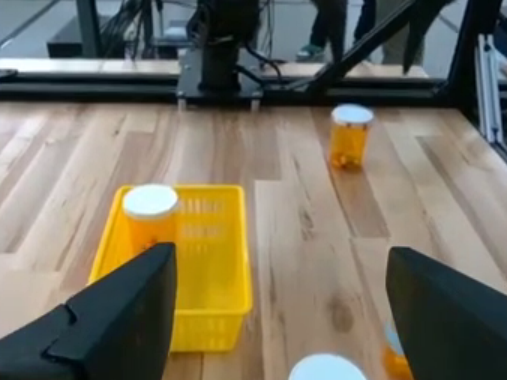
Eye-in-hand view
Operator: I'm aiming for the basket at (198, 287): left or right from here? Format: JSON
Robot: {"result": "left"}
